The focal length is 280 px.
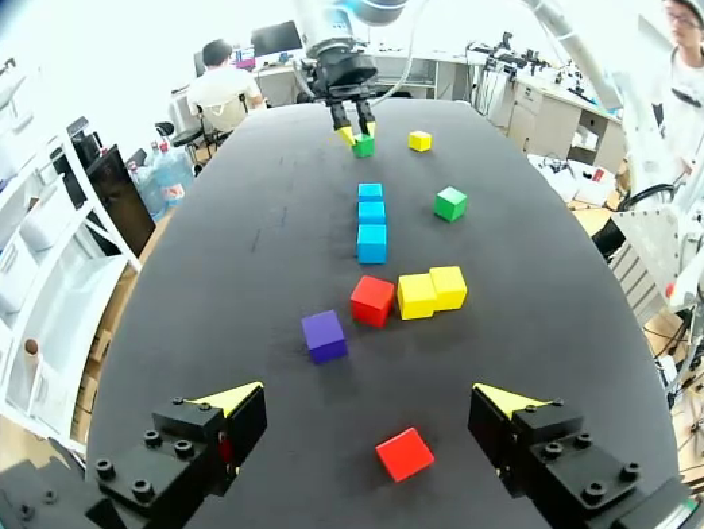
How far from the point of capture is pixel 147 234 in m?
1.597

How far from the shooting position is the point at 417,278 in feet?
0.846

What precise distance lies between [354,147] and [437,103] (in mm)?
450

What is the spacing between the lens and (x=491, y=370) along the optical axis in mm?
218

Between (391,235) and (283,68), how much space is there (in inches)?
95.01

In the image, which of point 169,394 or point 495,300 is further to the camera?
point 495,300

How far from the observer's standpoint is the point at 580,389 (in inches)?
7.42

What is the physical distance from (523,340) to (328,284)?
0.688 feet

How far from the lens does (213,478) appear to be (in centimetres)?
5.6

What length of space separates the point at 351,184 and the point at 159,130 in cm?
219.5

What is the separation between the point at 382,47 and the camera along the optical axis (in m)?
2.127

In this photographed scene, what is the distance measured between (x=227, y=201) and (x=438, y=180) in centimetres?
34.3

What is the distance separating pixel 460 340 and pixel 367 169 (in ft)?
1.057

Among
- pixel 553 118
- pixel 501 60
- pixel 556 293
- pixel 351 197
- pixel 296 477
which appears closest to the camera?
pixel 296 477

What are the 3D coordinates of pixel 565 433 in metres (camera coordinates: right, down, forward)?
(0.062, 0.048, 0.054)

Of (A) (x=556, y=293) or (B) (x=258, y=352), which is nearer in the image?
(B) (x=258, y=352)

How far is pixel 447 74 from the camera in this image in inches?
92.81

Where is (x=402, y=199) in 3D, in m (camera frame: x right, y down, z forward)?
(0.071, -0.094, 0.394)

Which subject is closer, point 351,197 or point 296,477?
point 296,477

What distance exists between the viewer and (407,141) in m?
0.535

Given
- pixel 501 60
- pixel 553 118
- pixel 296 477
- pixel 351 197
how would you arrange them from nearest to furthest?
pixel 296 477, pixel 351 197, pixel 553 118, pixel 501 60

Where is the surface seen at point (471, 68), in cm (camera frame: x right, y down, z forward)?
(115.3, -200.6, 217.1)

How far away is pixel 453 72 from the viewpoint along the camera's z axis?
2328mm
